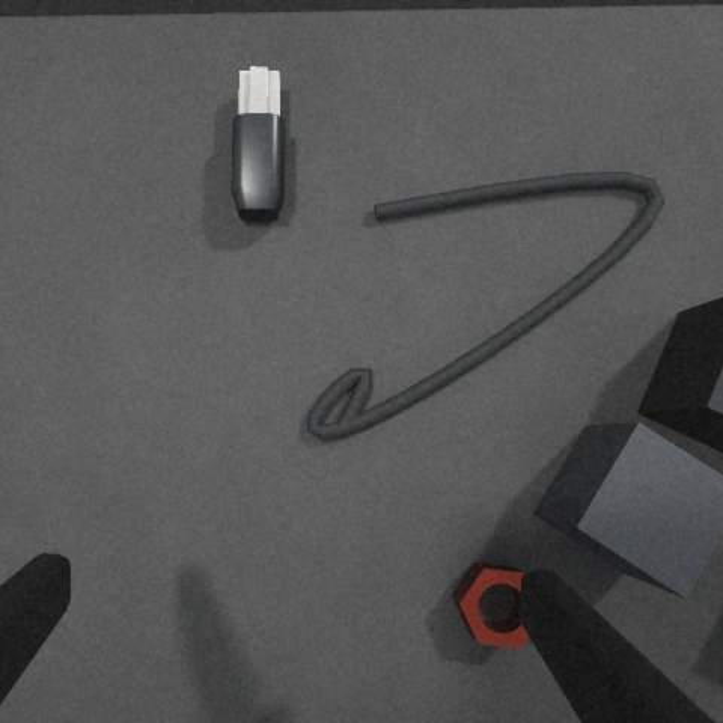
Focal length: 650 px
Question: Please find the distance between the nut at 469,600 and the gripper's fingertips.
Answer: 6.9 centimetres

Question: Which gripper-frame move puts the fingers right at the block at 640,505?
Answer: 8.2 centimetres to the right, then 0.4 centimetres up, then 3.4 centimetres forward

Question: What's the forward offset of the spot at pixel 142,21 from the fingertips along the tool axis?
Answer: 9.9 centimetres

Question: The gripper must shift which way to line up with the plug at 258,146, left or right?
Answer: left

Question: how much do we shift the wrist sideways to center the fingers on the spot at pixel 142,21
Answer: 4.9 centimetres to the left

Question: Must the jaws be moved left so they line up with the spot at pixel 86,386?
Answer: yes

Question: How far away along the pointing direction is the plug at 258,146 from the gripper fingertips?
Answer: 7.3 centimetres

